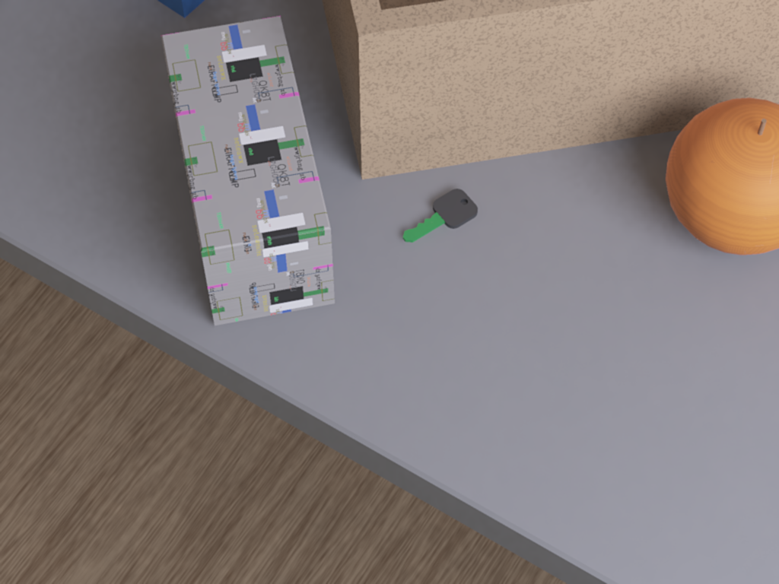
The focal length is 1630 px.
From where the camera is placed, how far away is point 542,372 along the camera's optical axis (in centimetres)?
82.2

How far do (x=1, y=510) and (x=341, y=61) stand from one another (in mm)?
747

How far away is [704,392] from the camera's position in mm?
816

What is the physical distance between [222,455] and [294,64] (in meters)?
0.657

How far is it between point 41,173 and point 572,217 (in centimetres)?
28.8

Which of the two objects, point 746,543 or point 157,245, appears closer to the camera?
point 746,543

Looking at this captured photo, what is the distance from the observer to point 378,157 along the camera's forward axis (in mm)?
868

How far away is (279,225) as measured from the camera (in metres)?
0.782

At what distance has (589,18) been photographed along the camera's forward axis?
803 mm

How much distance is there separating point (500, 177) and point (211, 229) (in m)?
0.181

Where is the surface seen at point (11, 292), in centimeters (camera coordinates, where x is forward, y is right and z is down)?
(160.1, -37.1, 0.0)

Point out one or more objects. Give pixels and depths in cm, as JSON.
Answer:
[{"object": "key", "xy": [445, 214], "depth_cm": 86.8}]

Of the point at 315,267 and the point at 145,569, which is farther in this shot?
the point at 145,569

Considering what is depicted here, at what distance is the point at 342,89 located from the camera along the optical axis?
910 mm

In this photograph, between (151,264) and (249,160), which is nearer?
(249,160)

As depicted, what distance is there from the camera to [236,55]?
83.6cm

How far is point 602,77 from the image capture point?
0.846 m

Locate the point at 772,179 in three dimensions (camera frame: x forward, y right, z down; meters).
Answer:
(0.800, 0.188, -0.055)
